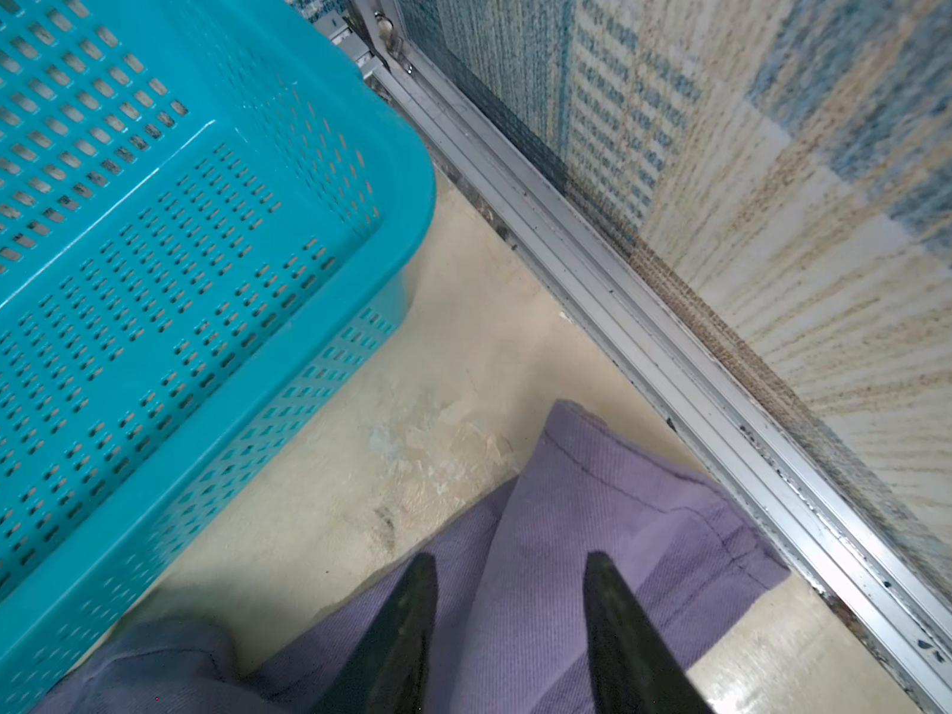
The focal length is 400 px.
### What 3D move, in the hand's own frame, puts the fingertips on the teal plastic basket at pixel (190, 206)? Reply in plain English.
In the end effector's own frame, reaching the teal plastic basket at pixel (190, 206) takes a move of 0.207 meters to the left, 0.052 meters up and 0.204 meters forward.

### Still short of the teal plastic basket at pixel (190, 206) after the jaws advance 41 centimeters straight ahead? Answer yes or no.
no

